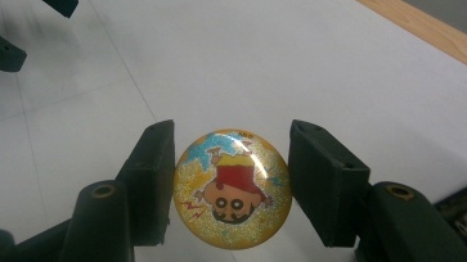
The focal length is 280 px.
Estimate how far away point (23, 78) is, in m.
0.248
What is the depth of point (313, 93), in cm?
24.9
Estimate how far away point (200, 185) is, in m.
0.083
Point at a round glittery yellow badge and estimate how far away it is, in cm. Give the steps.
Position in the image: (232, 180)
Endpoints: (232, 130), (232, 248)
Size in the image = 248 - 130 = 118 px
True size ~ 3.5 cm
Depth = focal length * true size / size in the image = 280 * 3.5 / 118 = 8.3 cm
